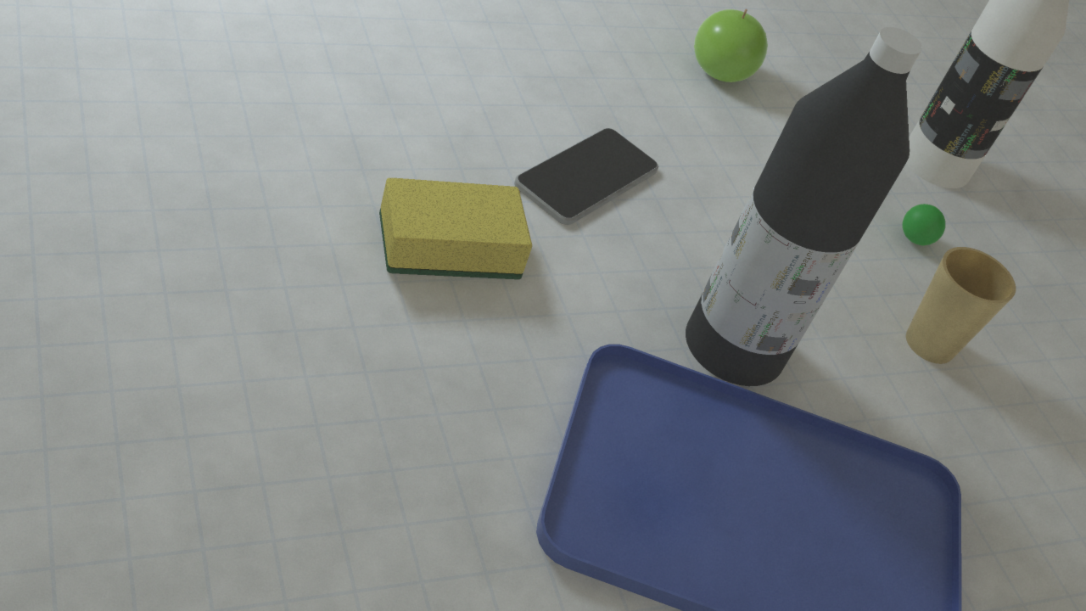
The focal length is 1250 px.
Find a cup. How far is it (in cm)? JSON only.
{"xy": [956, 307], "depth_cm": 104.4}
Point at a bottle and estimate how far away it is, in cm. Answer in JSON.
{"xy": [806, 215], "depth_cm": 89.2}
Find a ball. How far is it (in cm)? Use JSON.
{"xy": [924, 224], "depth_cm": 118.2}
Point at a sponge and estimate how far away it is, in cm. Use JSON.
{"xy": [454, 229], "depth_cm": 100.1}
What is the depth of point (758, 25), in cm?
128.7
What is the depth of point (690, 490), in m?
0.926
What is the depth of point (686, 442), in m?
0.958
